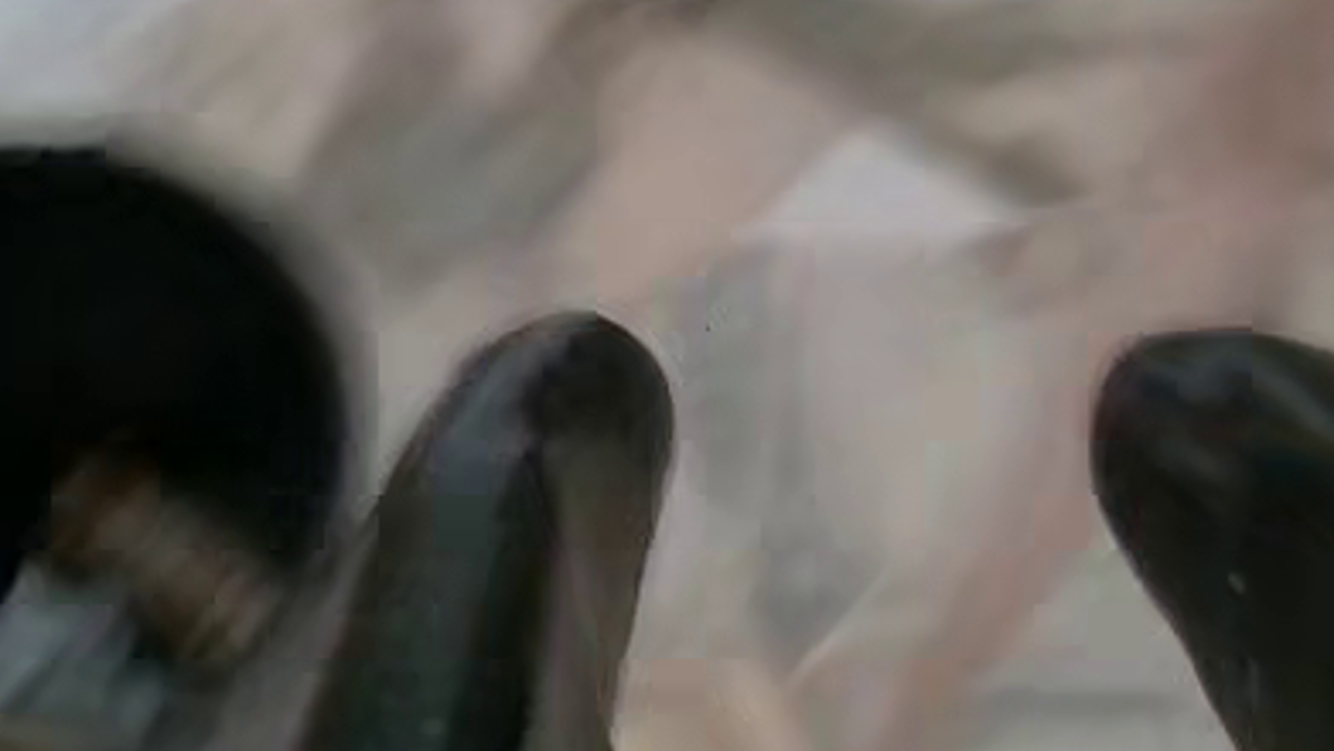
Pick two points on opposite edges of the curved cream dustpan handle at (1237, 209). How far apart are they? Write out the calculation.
Actual span ≈ 11.8 cm
Endpoints: (1144, 161), (1302, 242)
Apparent span = √((1302 − 1144)² + (242 − 161)²) = 178 px
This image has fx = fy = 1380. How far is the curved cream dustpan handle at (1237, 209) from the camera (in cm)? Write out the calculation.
Distance = focal length × actual span / apparent span = 1380 × 11.8 / 178 = 91.5 cm
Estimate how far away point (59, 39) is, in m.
0.959
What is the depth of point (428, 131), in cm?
93.5
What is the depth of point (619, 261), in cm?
89.2
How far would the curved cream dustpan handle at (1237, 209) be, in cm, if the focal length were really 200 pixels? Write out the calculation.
Distance = focal length × actual span / apparent span = 200 × 11.8 / 178 = 13.3 cm
